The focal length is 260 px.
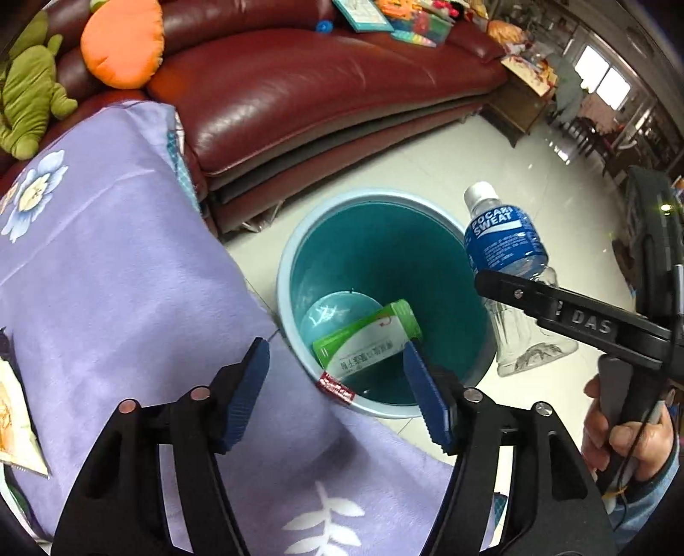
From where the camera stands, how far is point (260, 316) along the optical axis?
16.5cm

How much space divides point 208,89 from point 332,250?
39.2 centimetres

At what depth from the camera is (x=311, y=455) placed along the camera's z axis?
0.375 feet

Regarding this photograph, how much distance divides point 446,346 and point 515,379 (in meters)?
0.600

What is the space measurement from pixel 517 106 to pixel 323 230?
168.2 cm

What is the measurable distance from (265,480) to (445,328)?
29.4 centimetres

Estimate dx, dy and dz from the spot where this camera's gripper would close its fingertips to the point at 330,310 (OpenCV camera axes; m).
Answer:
(-0.004, 0.013, 0.256)

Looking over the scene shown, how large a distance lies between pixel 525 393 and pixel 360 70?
102.7 cm

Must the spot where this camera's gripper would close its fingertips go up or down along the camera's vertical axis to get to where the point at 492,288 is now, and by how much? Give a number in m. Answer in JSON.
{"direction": "up", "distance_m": 0.028}

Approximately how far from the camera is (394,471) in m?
0.138

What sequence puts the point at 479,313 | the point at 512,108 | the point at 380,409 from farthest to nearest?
the point at 512,108, the point at 479,313, the point at 380,409

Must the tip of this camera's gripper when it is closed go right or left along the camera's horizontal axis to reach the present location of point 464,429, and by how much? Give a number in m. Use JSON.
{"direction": "right", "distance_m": 0.039}

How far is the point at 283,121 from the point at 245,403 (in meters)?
0.449

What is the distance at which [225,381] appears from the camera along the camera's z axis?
80 mm

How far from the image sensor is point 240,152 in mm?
374

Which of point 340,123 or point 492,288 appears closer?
point 492,288

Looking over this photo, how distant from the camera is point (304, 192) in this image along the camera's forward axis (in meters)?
0.794

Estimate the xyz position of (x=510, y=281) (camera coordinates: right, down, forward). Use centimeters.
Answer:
(10.5, 0.2, 13.0)

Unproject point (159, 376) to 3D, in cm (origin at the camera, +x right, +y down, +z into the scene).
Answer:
(-9.6, 5.4, 11.4)

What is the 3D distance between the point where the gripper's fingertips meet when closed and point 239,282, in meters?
0.089

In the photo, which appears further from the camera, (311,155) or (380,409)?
(311,155)

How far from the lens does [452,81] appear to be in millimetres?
662

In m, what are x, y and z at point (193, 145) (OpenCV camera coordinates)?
(-0.213, -0.201, 0.322)

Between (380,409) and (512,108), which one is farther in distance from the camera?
(512,108)

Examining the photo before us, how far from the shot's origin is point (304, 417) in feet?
0.410

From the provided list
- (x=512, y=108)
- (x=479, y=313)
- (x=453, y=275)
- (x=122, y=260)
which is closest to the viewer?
(x=122, y=260)

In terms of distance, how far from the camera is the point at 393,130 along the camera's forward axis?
0.700 meters
